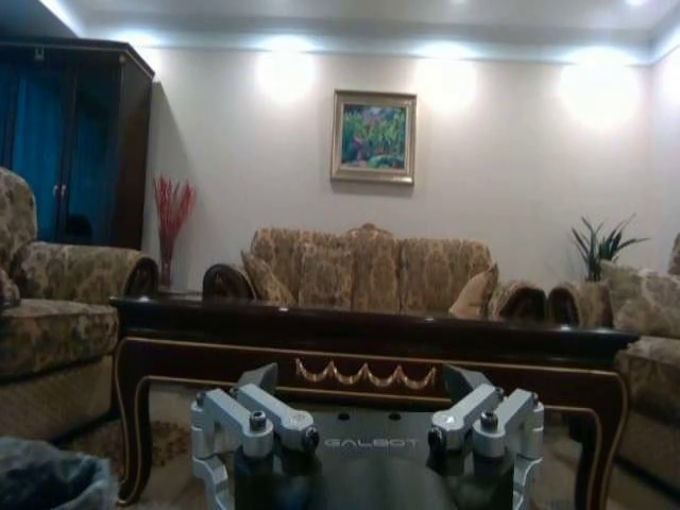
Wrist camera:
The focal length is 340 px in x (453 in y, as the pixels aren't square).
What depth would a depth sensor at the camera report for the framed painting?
3.26 m
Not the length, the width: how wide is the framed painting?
0.78 m
